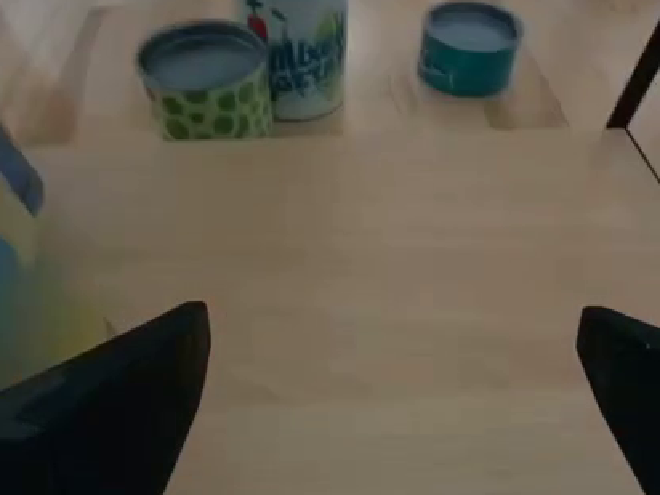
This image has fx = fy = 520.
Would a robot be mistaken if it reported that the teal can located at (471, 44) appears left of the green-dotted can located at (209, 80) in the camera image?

yes

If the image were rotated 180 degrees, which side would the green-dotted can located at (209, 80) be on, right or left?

right

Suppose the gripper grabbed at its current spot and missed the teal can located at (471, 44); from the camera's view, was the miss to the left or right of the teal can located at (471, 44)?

left

